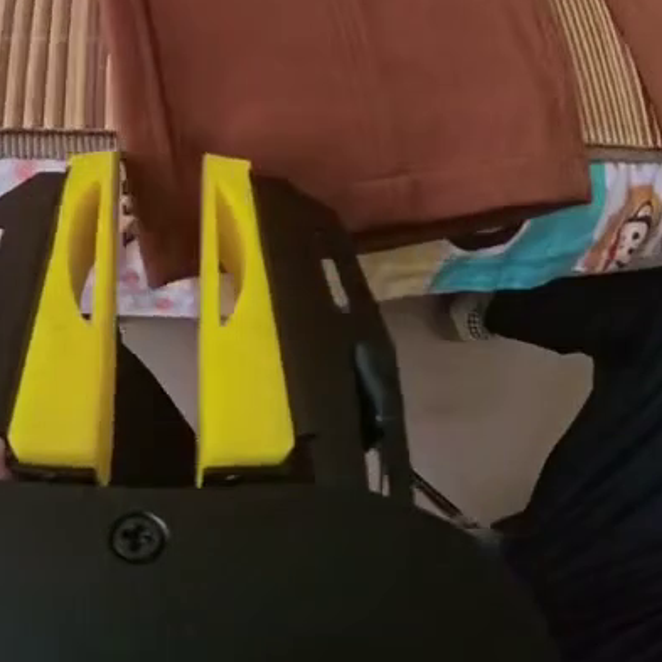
**Work out how far the surface at (420, 275) is from the camera's viewpoint.
1: 0.29 metres 2: 0.14 metres**
1: 0.29 metres

**If I'm looking through this camera, how far away is the surface at (58, 42)?
1: 0.05 metres 2: 0.17 metres 3: 0.10 metres 4: 0.30 metres**
2: 0.17 metres

**what depth is the surface at (546, 261) at
1: 0.33 metres 2: 0.61 metres**
1: 0.33 metres

